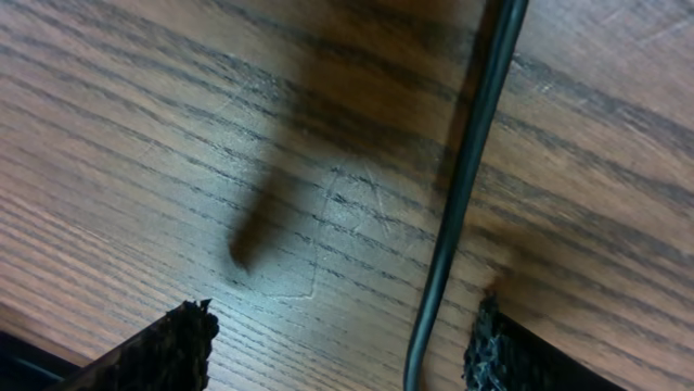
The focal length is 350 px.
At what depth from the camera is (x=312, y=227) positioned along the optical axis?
9.0 cm

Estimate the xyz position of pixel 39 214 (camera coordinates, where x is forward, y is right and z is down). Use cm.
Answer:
(10.6, -9.3, 0.6)

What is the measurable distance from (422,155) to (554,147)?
2.6 centimetres

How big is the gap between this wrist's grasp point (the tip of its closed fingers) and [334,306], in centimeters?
0.9

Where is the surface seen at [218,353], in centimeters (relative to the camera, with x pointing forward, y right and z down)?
(12.7, -4.5, 5.8)

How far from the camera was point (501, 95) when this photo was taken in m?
0.067

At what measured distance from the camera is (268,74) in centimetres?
7.2

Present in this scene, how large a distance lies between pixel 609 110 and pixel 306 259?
0.075 metres

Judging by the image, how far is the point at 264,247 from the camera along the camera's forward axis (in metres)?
0.097

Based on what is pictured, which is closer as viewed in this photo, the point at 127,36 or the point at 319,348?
the point at 127,36

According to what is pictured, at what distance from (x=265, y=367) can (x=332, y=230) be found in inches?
2.73

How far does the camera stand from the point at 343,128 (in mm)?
75

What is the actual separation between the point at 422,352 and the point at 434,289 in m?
0.027

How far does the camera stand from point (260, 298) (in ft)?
0.352

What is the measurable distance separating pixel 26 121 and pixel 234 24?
0.213ft

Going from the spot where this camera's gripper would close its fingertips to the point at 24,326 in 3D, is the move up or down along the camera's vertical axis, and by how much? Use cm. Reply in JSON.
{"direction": "down", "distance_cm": 1.9}

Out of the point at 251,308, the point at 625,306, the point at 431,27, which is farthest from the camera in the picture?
the point at 251,308

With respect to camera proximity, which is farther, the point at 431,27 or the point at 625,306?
the point at 625,306

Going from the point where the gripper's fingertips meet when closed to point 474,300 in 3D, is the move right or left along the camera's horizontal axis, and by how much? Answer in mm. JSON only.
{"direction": "right", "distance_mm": 35}

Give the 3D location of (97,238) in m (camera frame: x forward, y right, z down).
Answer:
(0.107, -0.076, 0.014)

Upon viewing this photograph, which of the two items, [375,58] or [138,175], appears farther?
[138,175]

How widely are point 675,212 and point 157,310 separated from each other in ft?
0.476

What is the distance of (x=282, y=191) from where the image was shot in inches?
3.40

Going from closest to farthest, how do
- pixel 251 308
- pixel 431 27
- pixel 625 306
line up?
1. pixel 431 27
2. pixel 625 306
3. pixel 251 308

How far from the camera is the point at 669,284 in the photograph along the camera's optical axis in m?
0.080

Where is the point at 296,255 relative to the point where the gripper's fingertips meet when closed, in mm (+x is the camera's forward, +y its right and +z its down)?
(1, -13, -18)

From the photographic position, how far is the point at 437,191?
0.079 metres
